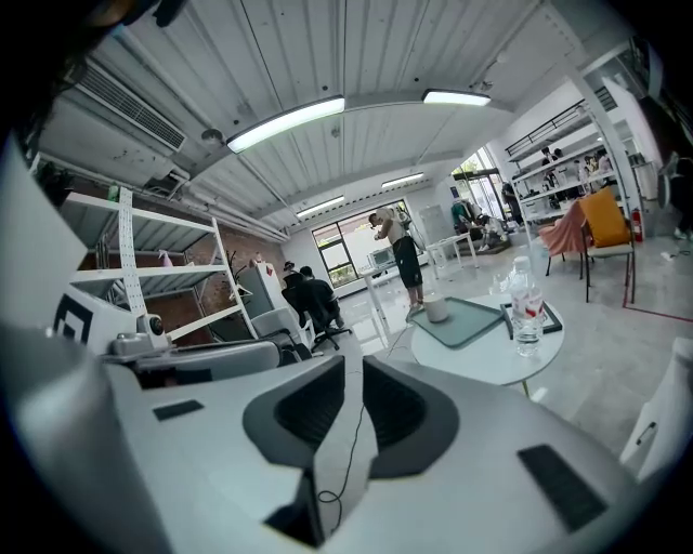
Compare the depth of the cup located at (435, 311) and the point at (386, 303); which is closer to the camera? -> The cup located at (435, 311).
How far from the camera would you say the tray located at (471, 321) is? -> About 0.49m.
what depth is the point at (382, 127) at -> About 2.11m.
